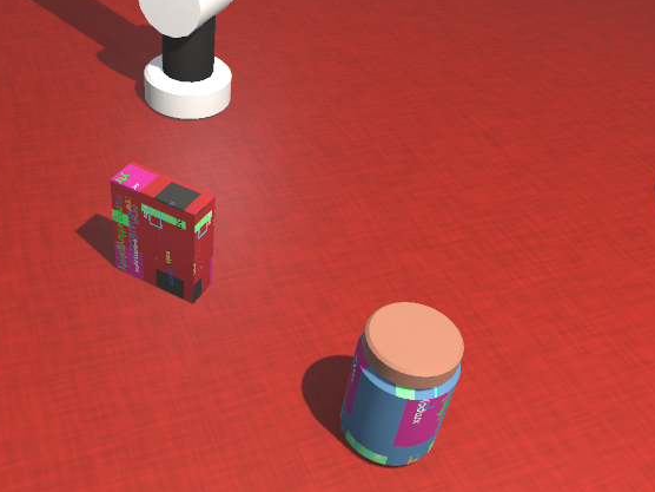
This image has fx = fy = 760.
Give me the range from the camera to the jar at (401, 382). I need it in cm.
~44.6cm
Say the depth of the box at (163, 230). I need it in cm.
~55.0cm
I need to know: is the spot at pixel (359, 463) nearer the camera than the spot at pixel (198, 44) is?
Yes
